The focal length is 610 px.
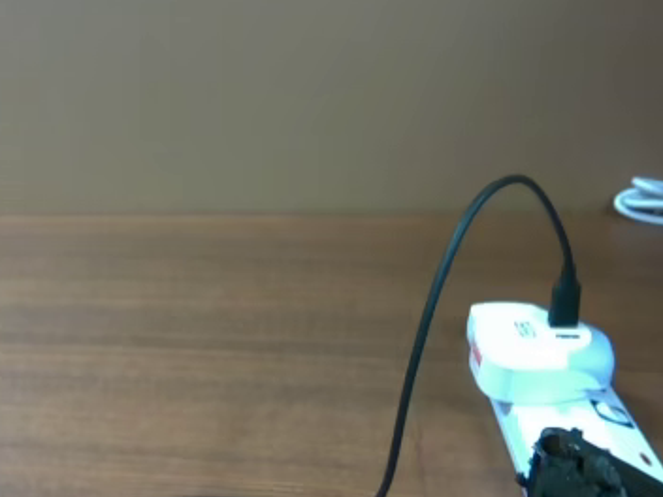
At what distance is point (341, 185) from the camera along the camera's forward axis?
2.080 ft

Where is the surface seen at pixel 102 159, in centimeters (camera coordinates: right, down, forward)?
(-23.7, -9.3, 60.4)

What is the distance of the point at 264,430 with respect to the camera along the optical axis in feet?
1.180

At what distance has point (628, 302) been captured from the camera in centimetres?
50.3

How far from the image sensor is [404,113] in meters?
0.603

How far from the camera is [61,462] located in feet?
1.070

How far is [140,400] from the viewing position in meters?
0.376

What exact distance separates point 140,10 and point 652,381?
0.498 meters

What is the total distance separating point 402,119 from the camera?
0.606m

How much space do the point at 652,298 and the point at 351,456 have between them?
29.6cm

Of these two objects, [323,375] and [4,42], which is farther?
[4,42]

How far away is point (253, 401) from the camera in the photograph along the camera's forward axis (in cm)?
38.1

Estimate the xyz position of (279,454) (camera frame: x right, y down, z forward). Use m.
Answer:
(-0.030, 0.115, 0.342)

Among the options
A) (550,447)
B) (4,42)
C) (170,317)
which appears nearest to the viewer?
(550,447)

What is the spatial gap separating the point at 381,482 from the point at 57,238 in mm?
411

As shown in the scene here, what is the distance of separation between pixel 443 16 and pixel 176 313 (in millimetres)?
355

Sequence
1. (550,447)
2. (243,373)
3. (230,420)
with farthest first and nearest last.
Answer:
1. (243,373)
2. (230,420)
3. (550,447)

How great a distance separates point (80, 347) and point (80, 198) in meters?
0.252

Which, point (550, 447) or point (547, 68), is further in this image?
point (547, 68)

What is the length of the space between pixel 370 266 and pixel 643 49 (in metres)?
0.317

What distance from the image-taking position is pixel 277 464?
33.7cm

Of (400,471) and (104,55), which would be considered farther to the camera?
(104,55)

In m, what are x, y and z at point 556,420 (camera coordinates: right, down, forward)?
(0.116, 0.090, 0.344)
